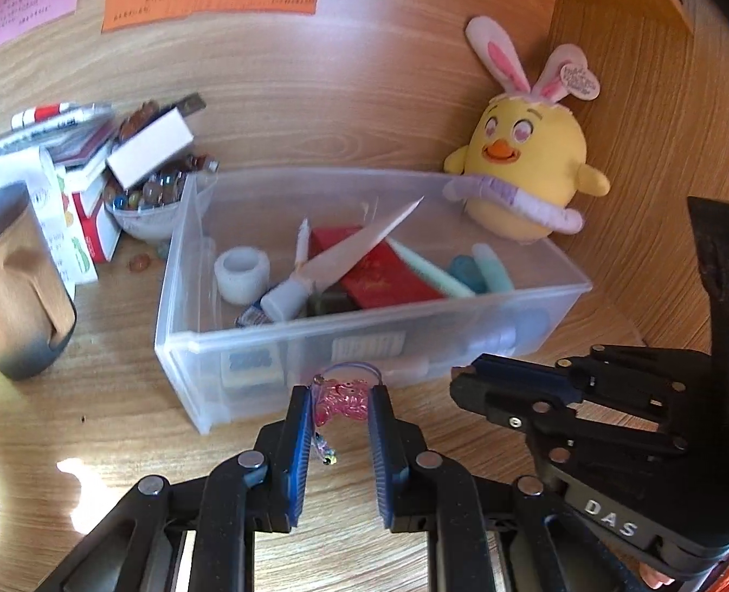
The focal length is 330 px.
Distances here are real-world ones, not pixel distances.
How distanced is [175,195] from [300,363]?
0.600 ft

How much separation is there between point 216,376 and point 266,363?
0.022m

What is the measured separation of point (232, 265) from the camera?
8.68 inches

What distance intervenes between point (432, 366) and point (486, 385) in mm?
59

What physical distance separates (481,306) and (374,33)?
1.008ft

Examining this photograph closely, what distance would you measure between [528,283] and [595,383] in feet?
0.455

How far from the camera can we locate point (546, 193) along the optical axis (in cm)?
29.2

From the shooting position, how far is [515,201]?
0.288 metres

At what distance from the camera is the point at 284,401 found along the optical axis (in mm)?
166

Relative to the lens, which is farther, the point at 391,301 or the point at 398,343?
the point at 391,301

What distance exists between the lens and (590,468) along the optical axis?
0.078m

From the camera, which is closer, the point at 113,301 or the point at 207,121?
the point at 113,301

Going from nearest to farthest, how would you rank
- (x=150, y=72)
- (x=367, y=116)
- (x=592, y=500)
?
(x=592, y=500) < (x=150, y=72) < (x=367, y=116)

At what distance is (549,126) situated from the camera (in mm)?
275

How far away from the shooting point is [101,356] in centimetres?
17.2

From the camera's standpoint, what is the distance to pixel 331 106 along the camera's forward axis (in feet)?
1.035

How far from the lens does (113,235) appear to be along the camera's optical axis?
0.766 feet

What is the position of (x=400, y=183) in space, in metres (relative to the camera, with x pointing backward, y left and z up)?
(-0.274, -0.032, 0.096)

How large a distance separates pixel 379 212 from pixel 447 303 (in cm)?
16.0

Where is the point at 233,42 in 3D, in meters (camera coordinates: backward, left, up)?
(-0.231, 0.118, 0.245)

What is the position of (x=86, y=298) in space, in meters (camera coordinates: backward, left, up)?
(-0.203, 0.226, 0.001)

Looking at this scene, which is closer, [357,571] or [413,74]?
[357,571]

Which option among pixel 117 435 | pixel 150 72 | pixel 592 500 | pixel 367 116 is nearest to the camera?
pixel 592 500
